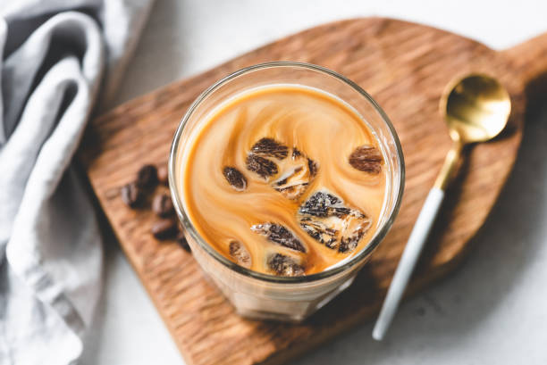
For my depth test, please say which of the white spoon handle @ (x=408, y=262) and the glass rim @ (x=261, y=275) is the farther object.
white spoon handle
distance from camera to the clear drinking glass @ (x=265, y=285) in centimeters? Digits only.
32.8
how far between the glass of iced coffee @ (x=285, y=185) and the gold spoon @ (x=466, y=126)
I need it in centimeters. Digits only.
10.8
